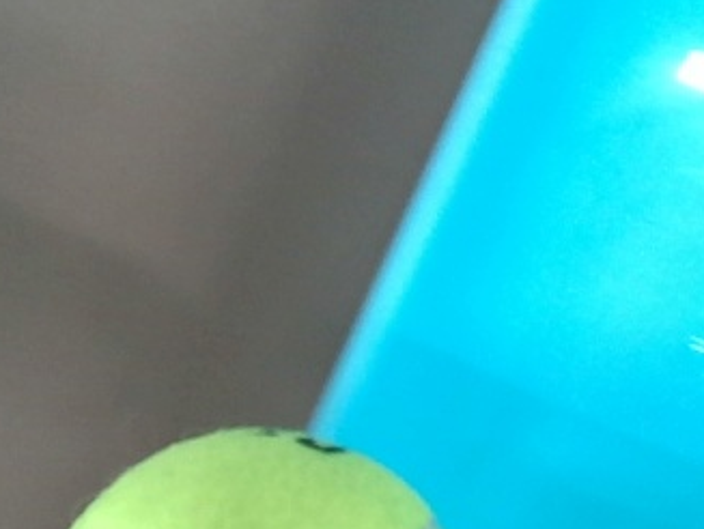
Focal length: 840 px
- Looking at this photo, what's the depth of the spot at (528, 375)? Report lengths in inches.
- 11.5in
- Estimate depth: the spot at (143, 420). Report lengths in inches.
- 11.5in
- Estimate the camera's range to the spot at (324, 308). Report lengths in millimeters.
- 283mm
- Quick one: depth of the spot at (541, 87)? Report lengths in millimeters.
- 269mm
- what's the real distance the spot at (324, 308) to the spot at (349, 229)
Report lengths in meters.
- 0.029m
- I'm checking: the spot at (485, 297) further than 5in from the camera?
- yes
